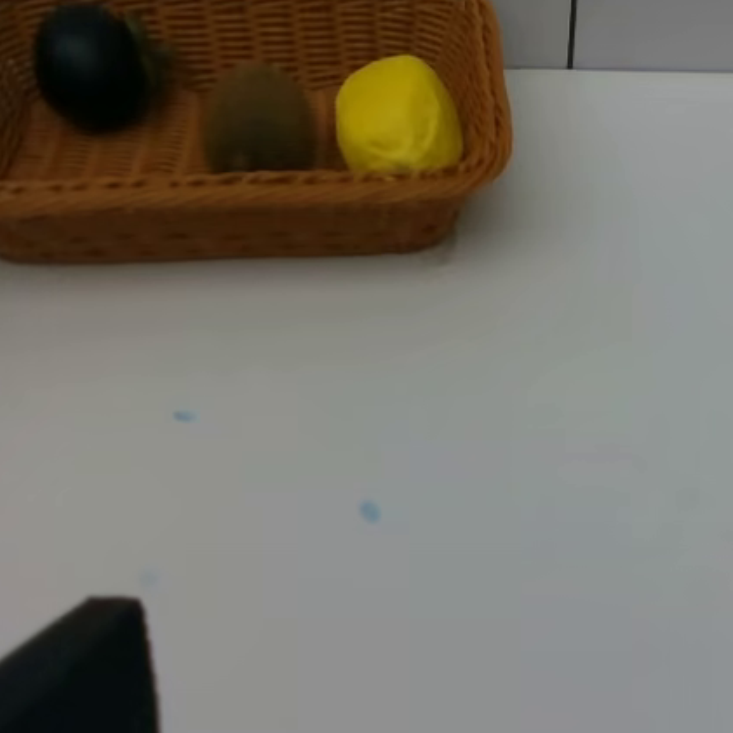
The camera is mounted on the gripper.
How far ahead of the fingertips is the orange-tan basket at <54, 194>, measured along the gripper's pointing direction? ~31.8cm
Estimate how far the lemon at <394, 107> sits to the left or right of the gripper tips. 5.8cm to the left
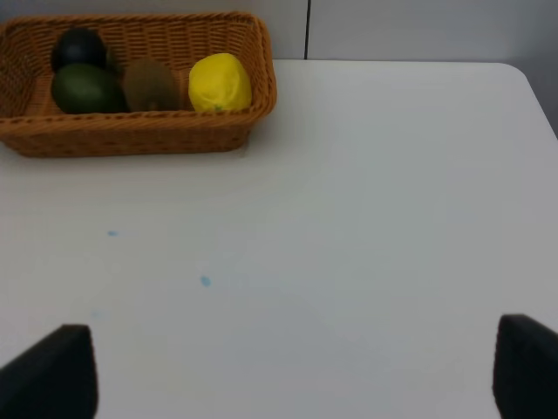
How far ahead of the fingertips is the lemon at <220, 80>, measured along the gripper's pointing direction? ~37.4cm
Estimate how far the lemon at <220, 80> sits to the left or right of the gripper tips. 5.4cm to the left
